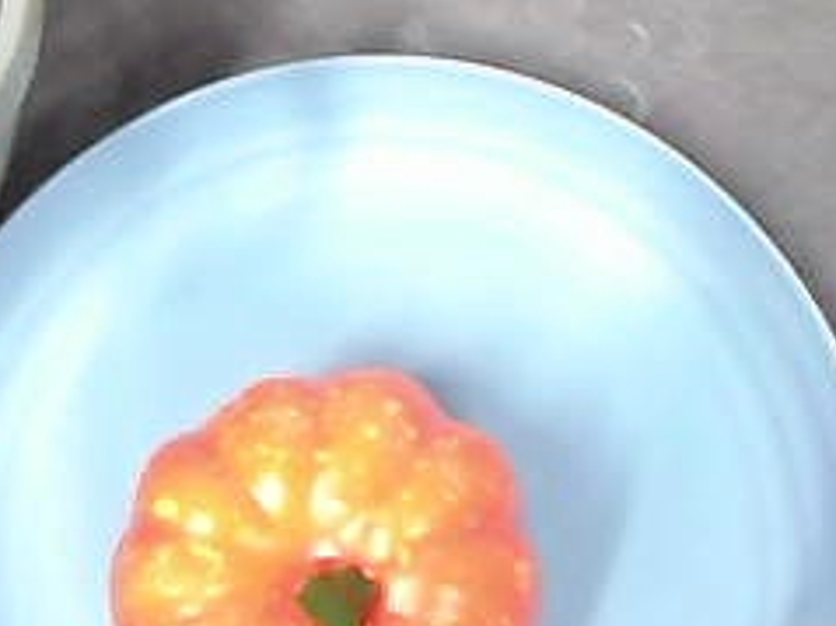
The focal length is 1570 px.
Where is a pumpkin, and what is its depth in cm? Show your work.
Position in the image: (320, 589)
Opposite edges: (112, 605), (538, 575)
Span in the image = sqrt((538 - 112)^2 + (605 - 575)^2) = 427 px
Real span ≈ 7.6 cm
Depth = focal length * real span / span in the image = 1570 * 7.6 / 427 = 27.9 cm
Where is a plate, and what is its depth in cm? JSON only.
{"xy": [627, 309], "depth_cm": 34.4}
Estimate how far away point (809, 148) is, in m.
0.361
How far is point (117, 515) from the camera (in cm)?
33.5
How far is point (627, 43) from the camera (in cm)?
37.4
